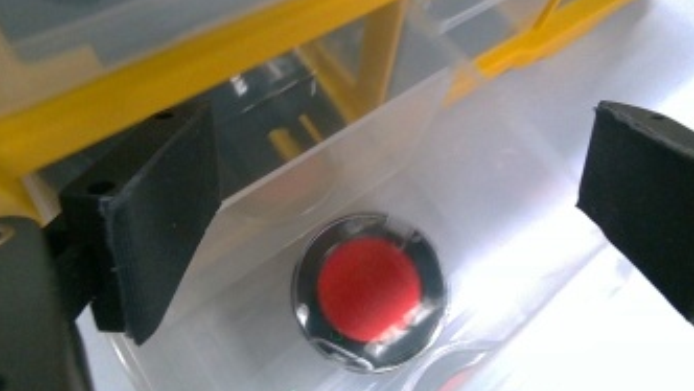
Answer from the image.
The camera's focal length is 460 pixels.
(1) What would you say the width of the round red-centred disc at pixel (371, 283) is in m? Number only.
Solution: 0.040
